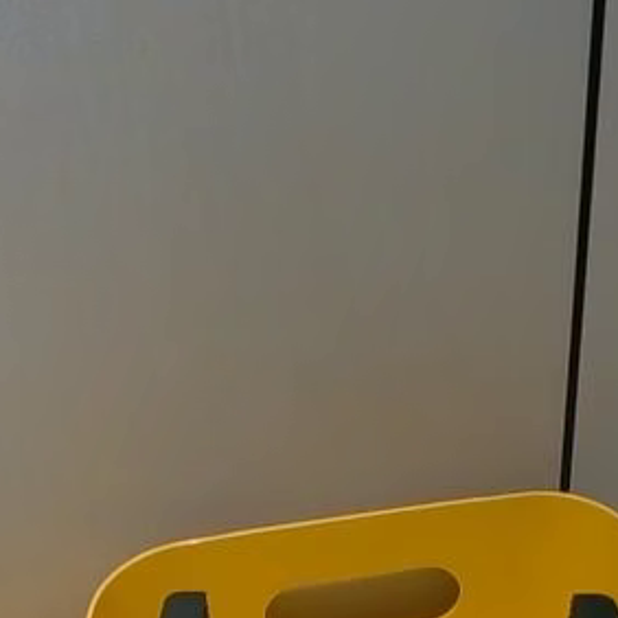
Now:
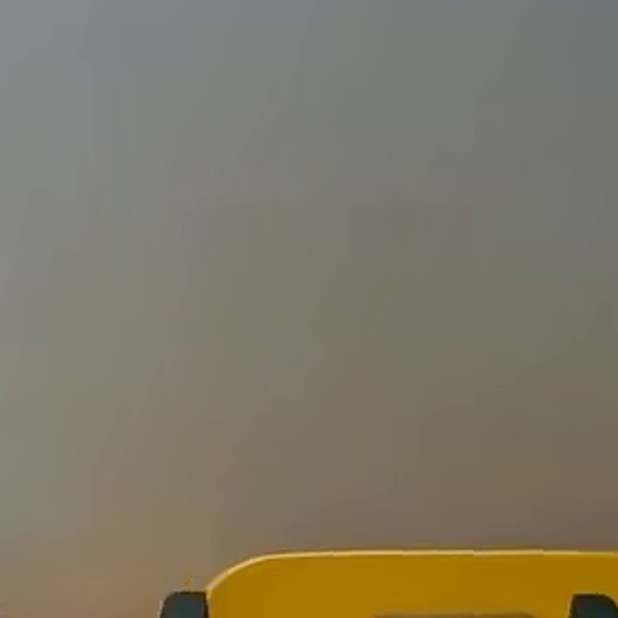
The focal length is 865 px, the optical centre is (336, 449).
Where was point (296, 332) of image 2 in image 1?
[145, 315]
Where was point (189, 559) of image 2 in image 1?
[82, 562]
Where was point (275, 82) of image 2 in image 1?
[66, 53]
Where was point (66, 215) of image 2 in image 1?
out of view
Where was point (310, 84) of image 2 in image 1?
[104, 51]
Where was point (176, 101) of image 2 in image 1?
out of view
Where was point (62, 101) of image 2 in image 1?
out of view
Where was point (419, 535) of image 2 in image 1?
[313, 505]
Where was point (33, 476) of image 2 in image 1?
out of view
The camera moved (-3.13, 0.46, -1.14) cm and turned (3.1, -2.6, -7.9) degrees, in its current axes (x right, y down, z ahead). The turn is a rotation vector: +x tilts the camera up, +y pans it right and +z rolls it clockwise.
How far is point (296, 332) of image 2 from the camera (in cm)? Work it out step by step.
Match in image 1: (145, 315)
Lens distortion: small
Corrected for the turn = (145, 315) rotated by (-3.1, 2.6, 7.9) degrees = (204, 342)
Parallax in x = 204 - 296 = -92 px
Pixels from centre = 204 - 336 = -132 px
Depth = (focal length * move right - pixels from centre * move ahead) / parallax = (865 * (-3.13) - (-132) * (-1.14)) / (-92) = (-2707.45 - 150.48) / (-92) = -2857.93 / (-92) = 31.1 cm
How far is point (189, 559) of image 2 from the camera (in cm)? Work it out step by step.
Match in image 1: (82, 562)
Lens distortion: small
Corrected for the turn = (82, 562) rotated by (-3.1, 2.6, 7.9) degrees = (106, 575)
Parallax in x = 106 - 189 = -83 px
Pixels from centre = 106 - 336 = -230 px
Depth = (focal length * move right - pixels from centre * move ahead) / parallax = (865 * (-3.13) - (-230) * (-1.14)) / (-83) = (-2707.45 - 262.2) / (-83) = -2969.65 / (-83) = 35.8 cm
